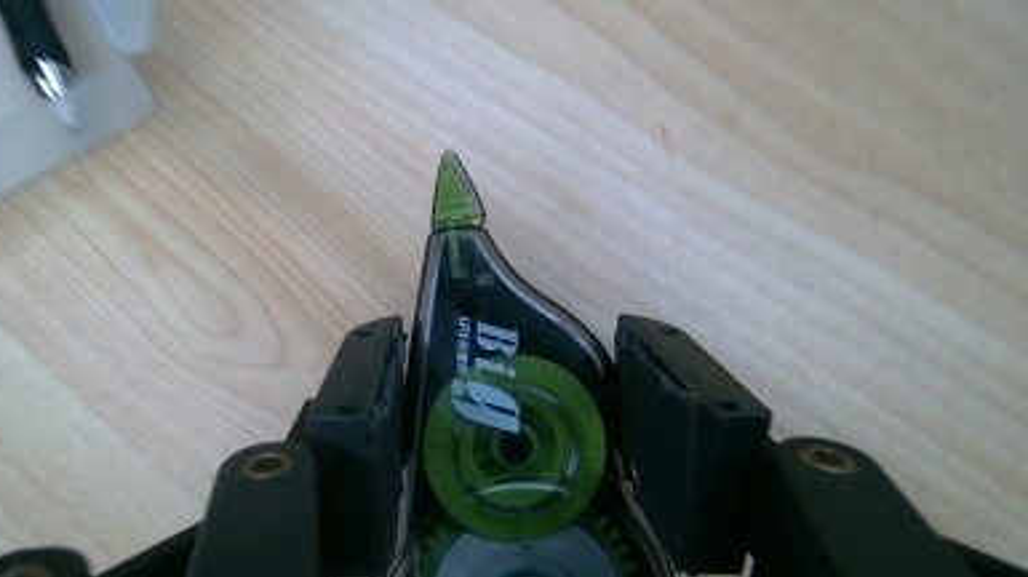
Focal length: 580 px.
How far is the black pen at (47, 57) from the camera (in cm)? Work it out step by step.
Actual span ≈ 1.0 cm
Edge pixels: (25, 68), (66, 49)
Span in pixels = √((66 − 25)² + (68 − 49)²) = 45 px
Depth = focal length × actual span / span in pixels = 580 × 1.0 / 45 = 12.9 cm
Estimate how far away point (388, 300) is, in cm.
14.0
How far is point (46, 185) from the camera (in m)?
0.146
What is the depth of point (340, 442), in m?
0.072
